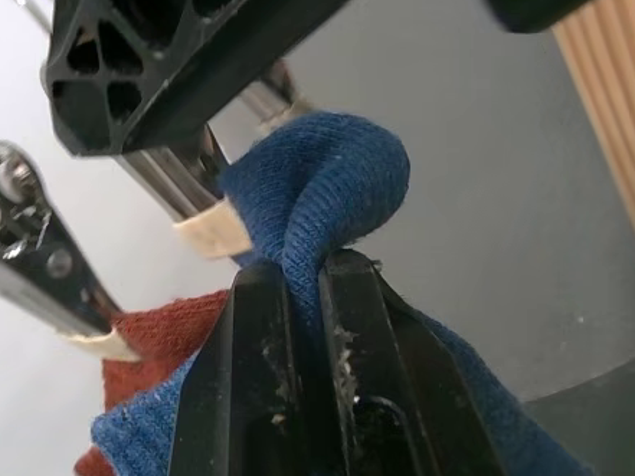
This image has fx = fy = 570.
The range from the camera to the surface at 413,470 is sixty-two millimetres.
The surface at 233,340 sits eighty millimetres from the camera.
The surface at 264,235 is at a depth of one hundred five millimetres.
By my estimate, the surface at 172,331 is one hundred twenty-six millimetres from the camera.
The z-distance from the camera to the surface at 475,450 is sixty-five millimetres.
The surface at 550,446 sits ninety-six millimetres from the camera.
